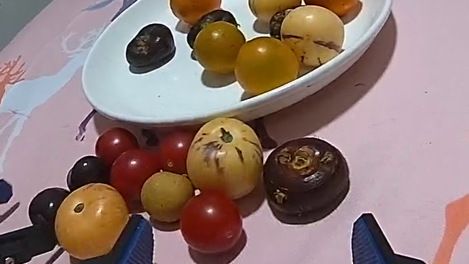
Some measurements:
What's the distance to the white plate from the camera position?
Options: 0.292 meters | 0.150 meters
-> 0.292 meters
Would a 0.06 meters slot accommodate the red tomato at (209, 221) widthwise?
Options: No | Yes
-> Yes
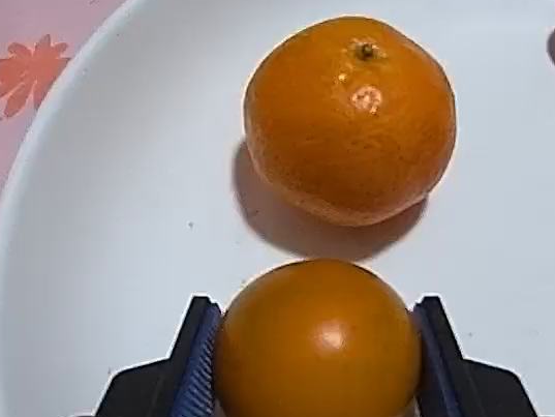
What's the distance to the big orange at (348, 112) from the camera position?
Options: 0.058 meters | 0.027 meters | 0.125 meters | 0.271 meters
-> 0.125 meters
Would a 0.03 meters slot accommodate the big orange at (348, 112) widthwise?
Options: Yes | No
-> No
